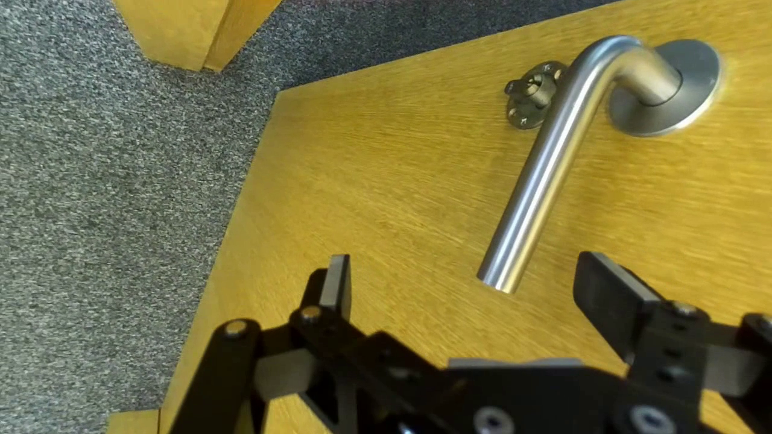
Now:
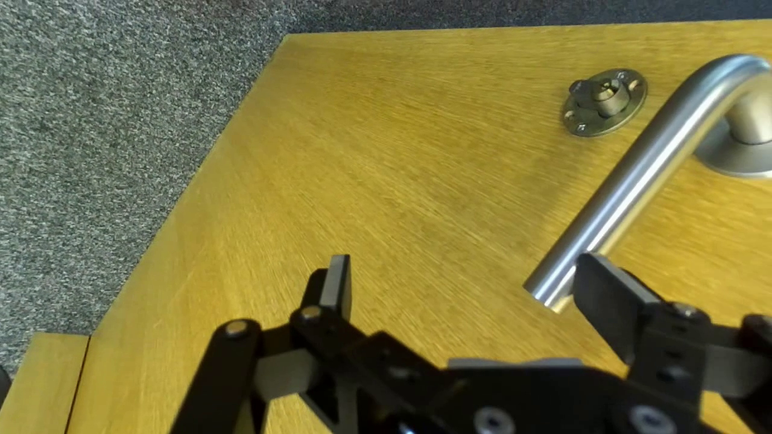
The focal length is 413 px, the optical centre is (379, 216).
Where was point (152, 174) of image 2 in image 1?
[191, 246]
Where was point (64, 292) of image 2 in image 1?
[130, 371]
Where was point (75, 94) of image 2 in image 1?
[113, 189]
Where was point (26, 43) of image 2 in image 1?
[67, 154]
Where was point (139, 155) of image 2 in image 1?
[176, 232]
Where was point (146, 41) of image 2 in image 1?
[166, 130]
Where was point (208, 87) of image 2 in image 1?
[227, 158]
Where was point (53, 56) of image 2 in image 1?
[91, 160]
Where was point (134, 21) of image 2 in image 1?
[154, 115]
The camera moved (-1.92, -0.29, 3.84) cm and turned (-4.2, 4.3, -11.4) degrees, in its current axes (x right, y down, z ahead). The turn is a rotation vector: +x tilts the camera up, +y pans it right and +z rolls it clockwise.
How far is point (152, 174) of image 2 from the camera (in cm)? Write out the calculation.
In image 1: (191, 246)
Lens distortion: small
Corrected for the turn = (191, 246) rotated by (4.2, -4.3, 11.4) degrees = (153, 174)
Disparity in x = 153 − 152 = 1 px, too small to triangulate
Depth by eye ≈ 99.6 cm
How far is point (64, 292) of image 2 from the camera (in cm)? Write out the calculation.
In image 1: (130, 371)
Lens distortion: small
Corrected for the turn = (130, 371) rotated by (4.2, -4.3, 11.4) degrees = (67, 288)
Disparity in y = 288 − 292 = -4 px, too small to triangulate
Depth by eye ≈ 100.8 cm
